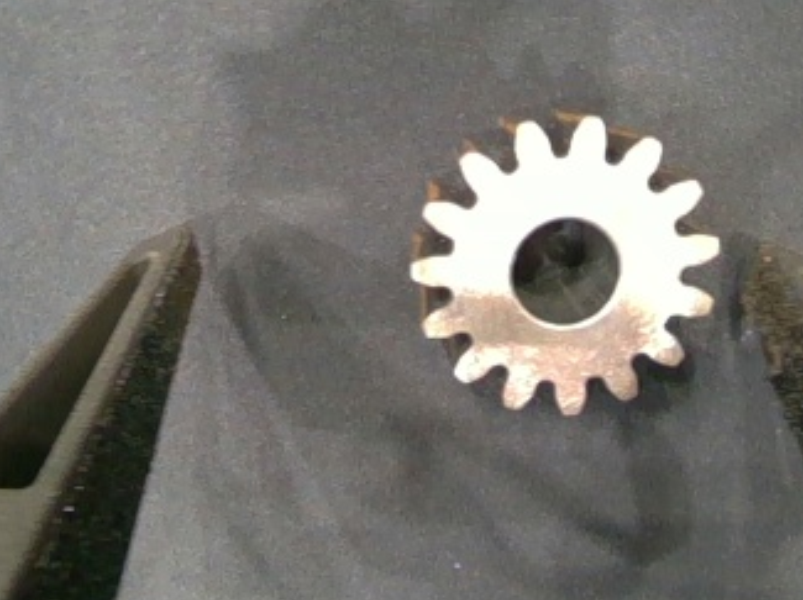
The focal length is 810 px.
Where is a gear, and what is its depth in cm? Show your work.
Pixel: (567, 218)
Opposite edges: (552, 385), (577, 127)
Size in the image = √((577 - 552)² + (385 - 127)²) = 259 px
Actual size ≈ 3.7 cm
Distance from the camera = focal length · actual size / size in the image = 810 · 3.7 / 259 = 11.6 cm
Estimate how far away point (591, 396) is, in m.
0.142
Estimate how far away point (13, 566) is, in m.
0.068
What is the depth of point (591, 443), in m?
0.144
